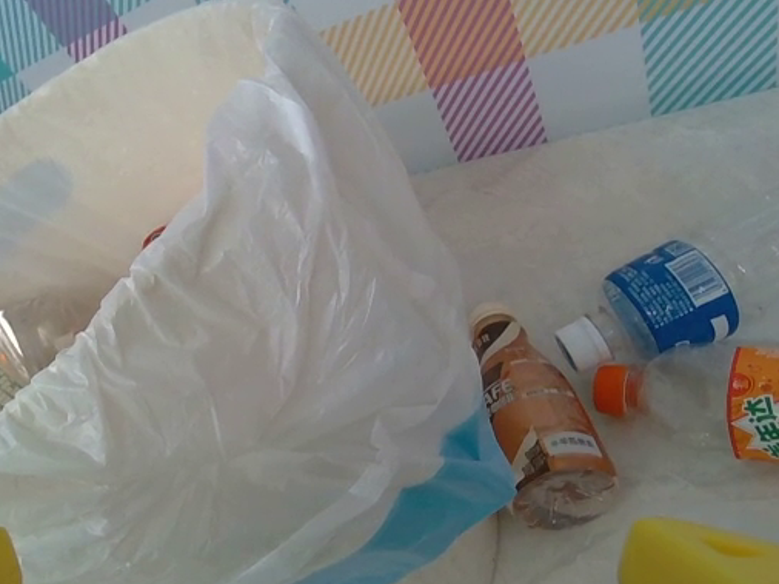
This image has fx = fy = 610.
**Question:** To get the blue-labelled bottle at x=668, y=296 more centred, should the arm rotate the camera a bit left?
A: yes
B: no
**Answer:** B

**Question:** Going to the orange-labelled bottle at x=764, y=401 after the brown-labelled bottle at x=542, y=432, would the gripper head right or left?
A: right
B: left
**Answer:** A

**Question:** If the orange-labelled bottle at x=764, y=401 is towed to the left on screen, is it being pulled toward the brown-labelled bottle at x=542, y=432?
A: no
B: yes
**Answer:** B

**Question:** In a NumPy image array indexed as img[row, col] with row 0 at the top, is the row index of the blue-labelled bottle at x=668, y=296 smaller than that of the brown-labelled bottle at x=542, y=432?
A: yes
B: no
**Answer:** A

